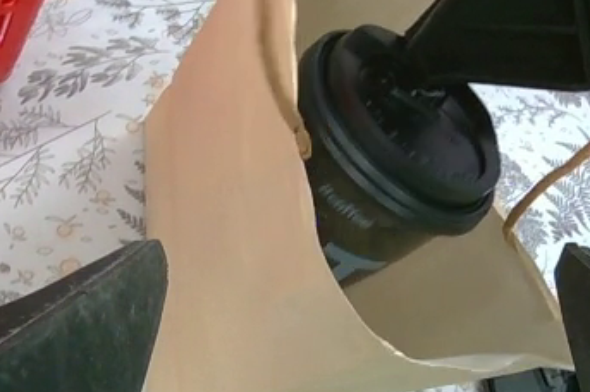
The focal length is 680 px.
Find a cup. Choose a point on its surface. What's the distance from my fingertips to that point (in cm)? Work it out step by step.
Where the fingertips would meet: at (362, 259), depth ≈ 14.9 cm
Cup: at (399, 164), depth ≈ 22.8 cm
Ahead = object depth − fingertip depth = 22.8 − 14.9 = 7.9 cm
Right of the fingertips ≈ 1.2 cm
Down from the fingertips ≈ -2.3 cm
Total distance = √(ahead² + right² + down²) = √(7.9² + 1.2² + (-2.3)²) = 8.3 cm
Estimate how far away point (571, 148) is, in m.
0.697
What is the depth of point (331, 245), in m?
0.253
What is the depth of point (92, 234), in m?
0.438
